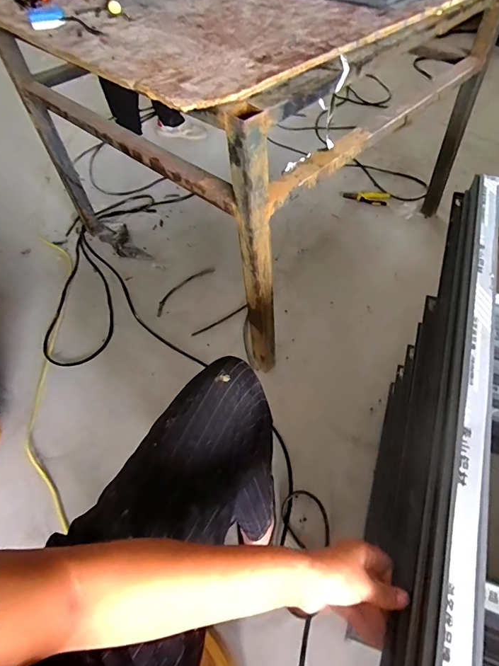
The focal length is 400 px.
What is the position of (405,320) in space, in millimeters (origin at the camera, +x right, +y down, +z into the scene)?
(477, -38, 1198)

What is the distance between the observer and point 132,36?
78.4 cm

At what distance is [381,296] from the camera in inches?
50.43

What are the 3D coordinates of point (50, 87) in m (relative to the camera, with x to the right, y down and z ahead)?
(-0.539, -0.669, 1.080)

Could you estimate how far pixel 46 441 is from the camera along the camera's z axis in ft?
3.47

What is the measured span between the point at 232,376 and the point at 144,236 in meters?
1.06

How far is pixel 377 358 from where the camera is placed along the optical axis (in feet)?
3.80

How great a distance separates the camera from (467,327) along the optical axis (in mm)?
547

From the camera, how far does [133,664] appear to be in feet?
1.32

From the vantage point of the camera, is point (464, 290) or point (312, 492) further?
point (312, 492)

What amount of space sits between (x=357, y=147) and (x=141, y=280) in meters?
0.84

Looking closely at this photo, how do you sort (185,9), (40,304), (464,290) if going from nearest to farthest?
1. (464,290)
2. (185,9)
3. (40,304)

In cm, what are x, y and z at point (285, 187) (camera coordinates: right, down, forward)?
(7.0, -28.1, 75.5)

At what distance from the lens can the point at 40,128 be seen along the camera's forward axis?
1204 mm

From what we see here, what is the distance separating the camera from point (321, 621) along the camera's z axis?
80.8 centimetres

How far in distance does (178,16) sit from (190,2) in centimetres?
9.1

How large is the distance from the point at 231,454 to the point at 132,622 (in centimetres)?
22.3

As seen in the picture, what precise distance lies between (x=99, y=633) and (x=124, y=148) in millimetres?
867

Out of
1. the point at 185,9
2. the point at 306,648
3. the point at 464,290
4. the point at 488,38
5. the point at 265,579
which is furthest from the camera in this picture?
the point at 488,38

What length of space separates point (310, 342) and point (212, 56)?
78.6 cm

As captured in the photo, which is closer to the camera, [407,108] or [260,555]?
[260,555]

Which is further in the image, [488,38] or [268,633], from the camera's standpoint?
[488,38]

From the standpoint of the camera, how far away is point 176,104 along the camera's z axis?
1.934 ft
